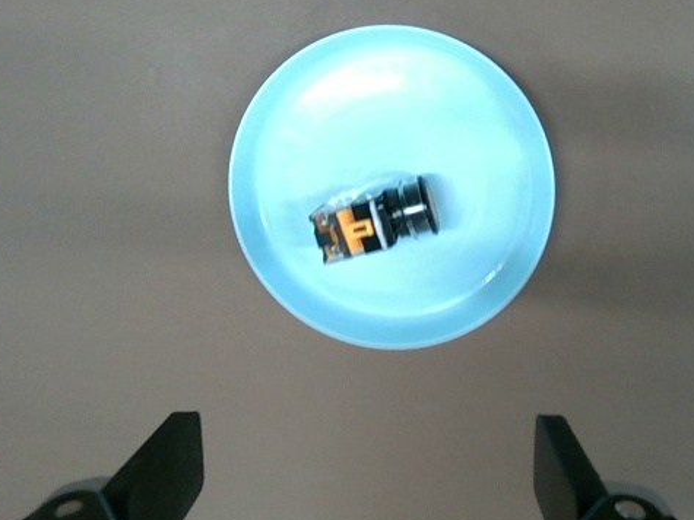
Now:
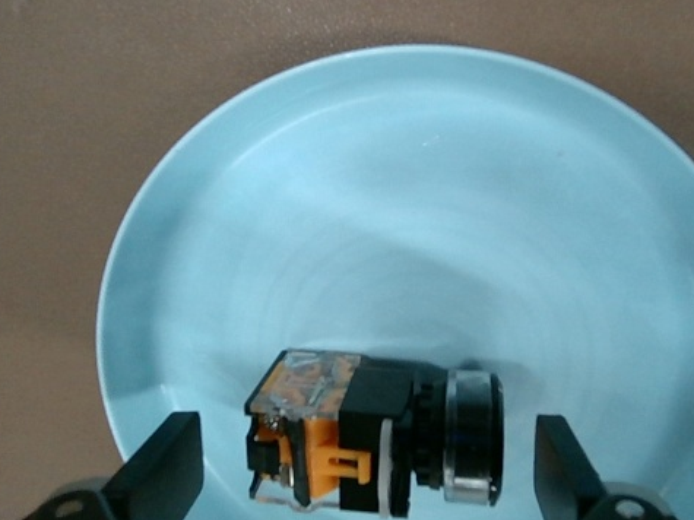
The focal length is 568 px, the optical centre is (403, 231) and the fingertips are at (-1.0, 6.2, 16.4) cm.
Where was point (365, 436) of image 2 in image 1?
[364, 212]
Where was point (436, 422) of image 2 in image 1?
[396, 199]
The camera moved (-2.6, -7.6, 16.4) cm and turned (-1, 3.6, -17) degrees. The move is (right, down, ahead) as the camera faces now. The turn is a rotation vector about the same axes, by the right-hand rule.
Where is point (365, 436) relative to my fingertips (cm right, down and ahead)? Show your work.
In image 1: (364, 212)
Lens distortion: small
Corrected for the turn = (364, 212) rotated by (1, -3.6, 17) degrees = (337, 186)
Disparity in y = 186 − 436 = -250 px
Pixels from centre = 186 − 231 = -45 px
Depth = (focal length × move down − pixels from centre × move ahead) / disparity = (568 × (-7.6) − (-45) × 16.4) / (-250) = (-4316.8 − (-738)) / (-250) = -3578.8 / (-250) = 14.3 cm
Right of the camera = (x − centre x) × depth / focal length = (365 − 403) × 14.3 / 568 = -1.0 cm
Down from the camera = (y − centre y) × depth / focal length = (436 − 231) × 14.3 / 568 = 5.2 cm
Offset = (right, down, depth) − fingertips = (-1.0, 5.2, 14.3) − (-1.0, 6.2, 16.4) = (0.0, -1.0, -2.1) cm
Between the fingers? maybe
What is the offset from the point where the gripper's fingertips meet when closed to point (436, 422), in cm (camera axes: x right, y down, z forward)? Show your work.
In image 1: (396, 199)
Lens distortion: small
Corrected for the turn = (396, 199) rotated by (1, -3.6, 17) degrees = (372, 183)
Disparity in y = 183 − 422 = -239 px
Pixels from centre = 183 − 231 = -48 px
Depth = (focal length × move down − pixels from centre × move ahead) / disparity = (568 × (-7.6) − (-48) × 16.4) / (-239) = (-4316.8 − (-787.2)) / (-239) = -3529.6 / (-239) = 14.8 cm
Right of the camera = (x − centre x) × depth / focal length = (436 − 403) × 14.8 / 568 = 0.9 cm
Down from the camera = (y − centre y) × depth / focal length = (422 − 231) × 14.8 / 568 = 5.0 cm
Offset = (right, down, depth) − fingertips = (0.9, 5.0, 14.8) − (-1.0, 6.2, 16.4) = (1.9, -1.2, -1.6) cm
Between the fingers? maybe
